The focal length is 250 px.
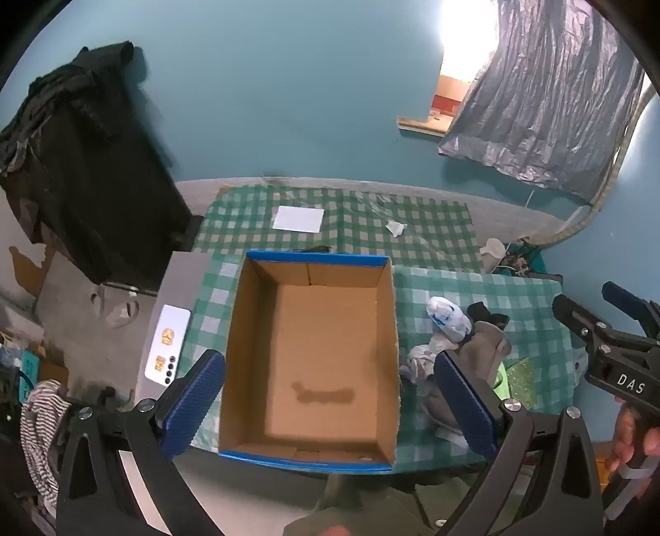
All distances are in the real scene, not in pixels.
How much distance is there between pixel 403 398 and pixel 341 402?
0.104 m

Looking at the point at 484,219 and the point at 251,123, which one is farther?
the point at 484,219

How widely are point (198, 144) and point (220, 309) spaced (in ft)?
2.597

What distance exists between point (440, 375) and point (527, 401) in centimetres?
48.4

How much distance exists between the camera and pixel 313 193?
100.6 cm

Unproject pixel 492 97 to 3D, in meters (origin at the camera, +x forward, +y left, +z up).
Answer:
(0.510, -0.511, 0.565)

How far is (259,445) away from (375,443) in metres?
0.187

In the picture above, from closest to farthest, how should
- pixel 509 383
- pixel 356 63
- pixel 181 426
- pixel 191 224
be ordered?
pixel 181 426 → pixel 509 383 → pixel 356 63 → pixel 191 224

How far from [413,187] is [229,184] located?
0.815m

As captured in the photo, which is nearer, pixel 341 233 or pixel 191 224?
pixel 341 233

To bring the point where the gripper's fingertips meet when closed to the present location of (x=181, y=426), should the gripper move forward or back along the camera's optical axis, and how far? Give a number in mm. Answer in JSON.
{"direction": "back", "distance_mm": 64}

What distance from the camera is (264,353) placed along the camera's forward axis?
0.412 meters

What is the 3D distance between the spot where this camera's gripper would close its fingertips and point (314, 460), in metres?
0.250

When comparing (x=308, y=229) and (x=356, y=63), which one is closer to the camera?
(x=356, y=63)

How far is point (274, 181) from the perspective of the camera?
3.341 feet

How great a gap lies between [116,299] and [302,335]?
4.880 ft

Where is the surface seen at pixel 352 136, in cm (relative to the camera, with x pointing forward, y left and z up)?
(80.1, -8.4, 50.6)

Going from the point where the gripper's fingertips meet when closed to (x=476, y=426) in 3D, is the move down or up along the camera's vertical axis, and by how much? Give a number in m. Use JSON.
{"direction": "down", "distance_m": 0.018}

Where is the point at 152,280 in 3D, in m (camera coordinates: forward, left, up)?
(0.984, 0.835, -0.012)

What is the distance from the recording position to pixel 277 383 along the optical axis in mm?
390

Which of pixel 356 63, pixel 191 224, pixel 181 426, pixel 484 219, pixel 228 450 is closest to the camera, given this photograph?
pixel 181 426

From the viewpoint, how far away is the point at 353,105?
68.5 cm

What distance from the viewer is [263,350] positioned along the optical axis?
41.5 centimetres

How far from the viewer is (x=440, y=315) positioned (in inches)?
16.18

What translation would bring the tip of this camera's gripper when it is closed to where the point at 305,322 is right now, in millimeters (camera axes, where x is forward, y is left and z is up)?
(309, 42, -43)

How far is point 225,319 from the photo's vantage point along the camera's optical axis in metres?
0.439

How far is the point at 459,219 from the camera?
96.2cm
